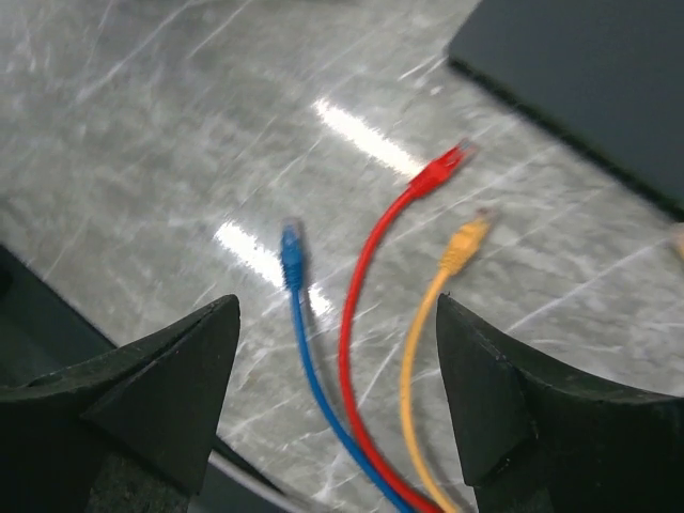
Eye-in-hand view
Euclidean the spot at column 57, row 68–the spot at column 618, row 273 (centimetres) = 39
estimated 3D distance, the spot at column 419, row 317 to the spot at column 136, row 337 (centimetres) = 19
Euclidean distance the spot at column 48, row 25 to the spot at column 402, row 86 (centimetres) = 26
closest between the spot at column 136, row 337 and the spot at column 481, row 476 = spot at column 481, row 476
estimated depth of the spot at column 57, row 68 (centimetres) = 30
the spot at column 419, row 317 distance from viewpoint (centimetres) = 23
